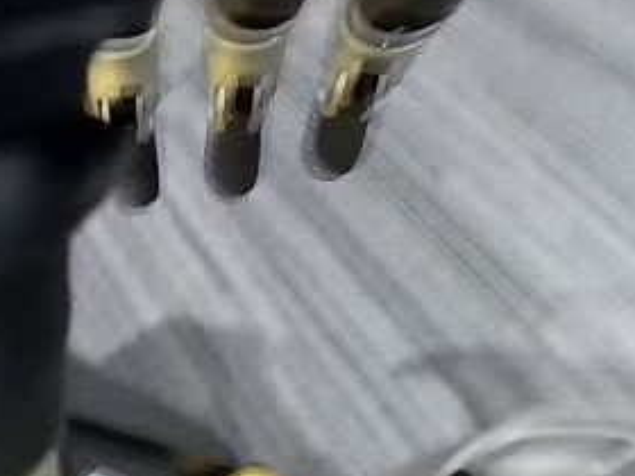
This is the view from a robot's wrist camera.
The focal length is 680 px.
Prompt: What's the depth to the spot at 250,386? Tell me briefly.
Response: Approximately 24.8 inches.

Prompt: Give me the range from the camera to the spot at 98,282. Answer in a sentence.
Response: The spot at 98,282 sits about 28.0 inches away.

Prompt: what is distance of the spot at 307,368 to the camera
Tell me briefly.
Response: Close to 24.5 inches.

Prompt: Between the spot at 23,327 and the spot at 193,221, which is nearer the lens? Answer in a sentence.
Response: That's the spot at 23,327.

